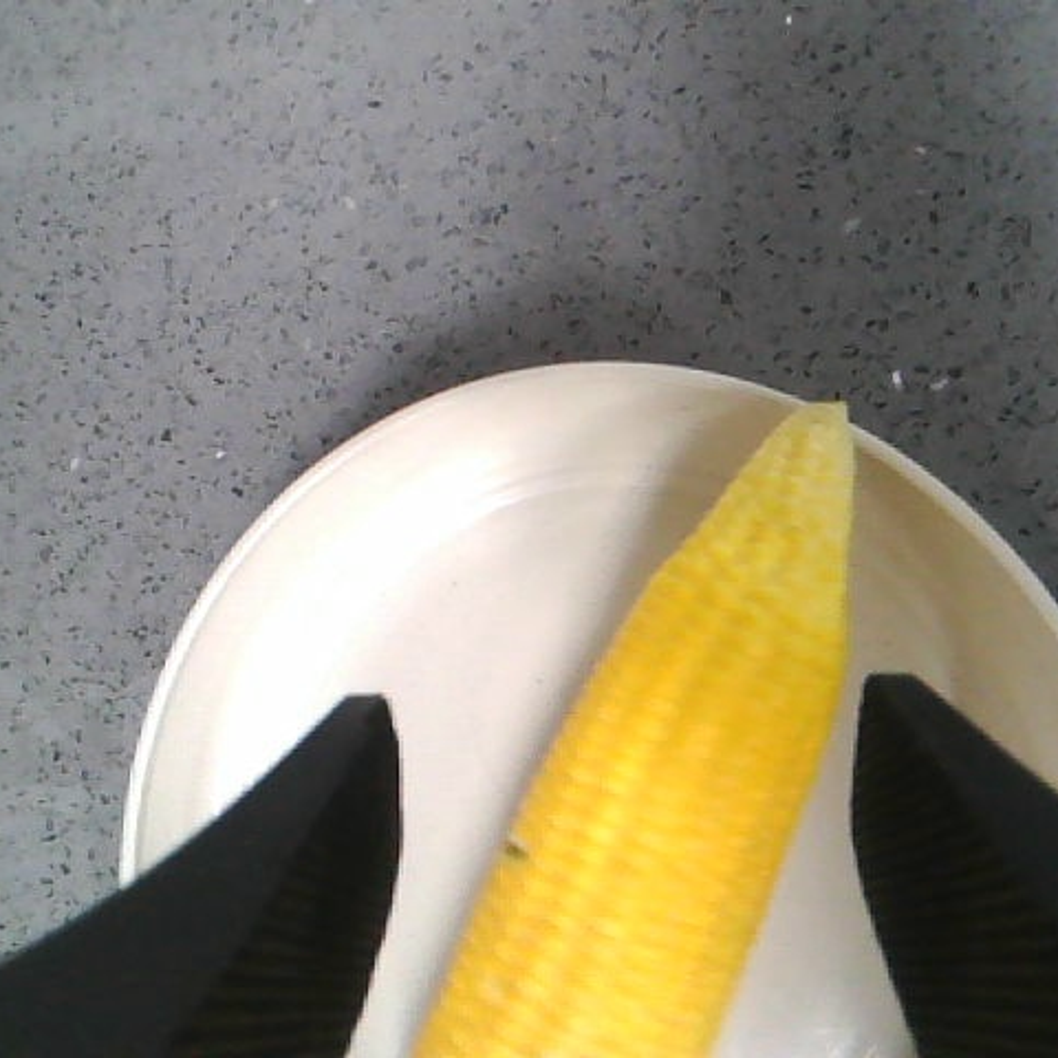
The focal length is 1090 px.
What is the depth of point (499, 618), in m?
0.226
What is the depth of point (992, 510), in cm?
21.2
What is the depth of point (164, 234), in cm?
26.5
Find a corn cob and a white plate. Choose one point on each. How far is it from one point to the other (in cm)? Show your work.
Corn cob: pixel (618, 913), depth ≈ 14.9 cm
White plate: pixel (457, 560), depth ≈ 22.7 cm
Difference across the image ≈ 5.4 cm
Depth difference = 22.7 - 14.9 = 7.8 cm
Distance = √(difference across the image² + depth difference²) = √(5.4² + 7.8²) = 9.5 cm
